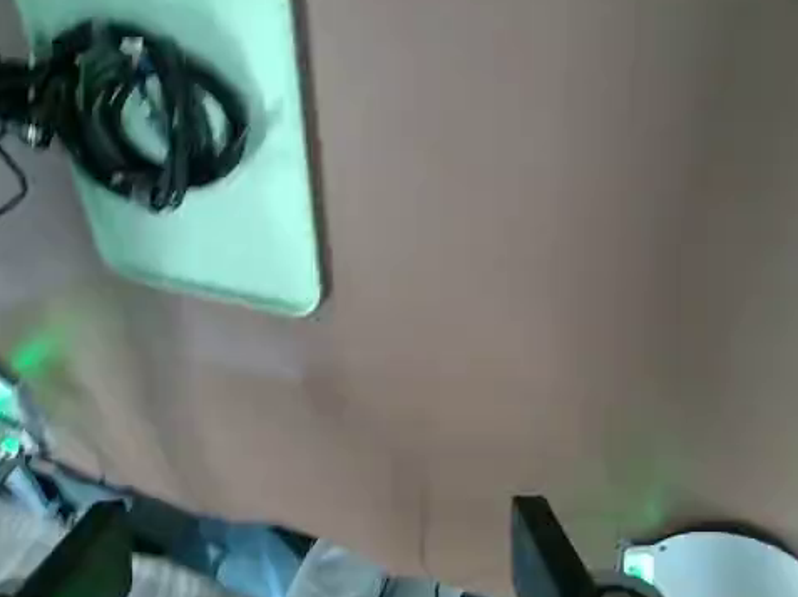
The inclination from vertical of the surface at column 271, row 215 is 89 deg.
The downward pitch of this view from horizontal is 48 deg.
